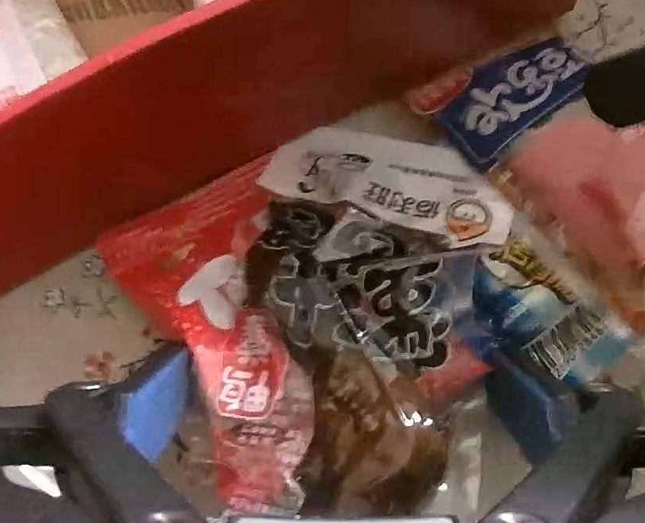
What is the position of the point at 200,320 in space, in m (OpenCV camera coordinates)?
(-0.033, 0.016, 0.157)

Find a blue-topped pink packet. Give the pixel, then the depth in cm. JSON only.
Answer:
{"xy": [613, 190], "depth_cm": 15.7}

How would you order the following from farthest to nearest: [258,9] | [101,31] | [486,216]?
[101,31], [486,216], [258,9]

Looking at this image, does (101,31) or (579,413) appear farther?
(101,31)

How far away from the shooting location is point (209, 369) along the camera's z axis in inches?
5.83

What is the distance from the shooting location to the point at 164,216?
0.18 metres

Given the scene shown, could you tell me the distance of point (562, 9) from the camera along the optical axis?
212 mm

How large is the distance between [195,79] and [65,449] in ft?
0.34

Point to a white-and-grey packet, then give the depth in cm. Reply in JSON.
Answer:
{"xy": [12, 47], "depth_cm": 20.9}

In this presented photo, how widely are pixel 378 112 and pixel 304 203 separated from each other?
0.169ft

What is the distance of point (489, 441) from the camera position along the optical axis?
16.4cm

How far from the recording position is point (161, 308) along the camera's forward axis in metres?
0.16

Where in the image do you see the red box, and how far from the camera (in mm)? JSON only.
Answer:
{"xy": [149, 143], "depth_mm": 161}

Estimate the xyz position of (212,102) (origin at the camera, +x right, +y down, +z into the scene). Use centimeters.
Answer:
(-3.1, -4.5, 16.0)

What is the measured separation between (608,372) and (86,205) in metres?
0.17

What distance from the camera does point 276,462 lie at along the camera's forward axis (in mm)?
138

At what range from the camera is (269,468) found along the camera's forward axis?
0.14 metres

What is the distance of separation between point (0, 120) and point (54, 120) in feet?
0.05

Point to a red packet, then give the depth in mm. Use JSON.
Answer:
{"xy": [251, 380], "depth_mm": 147}

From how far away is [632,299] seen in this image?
14.7cm

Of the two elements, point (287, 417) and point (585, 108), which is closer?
point (287, 417)
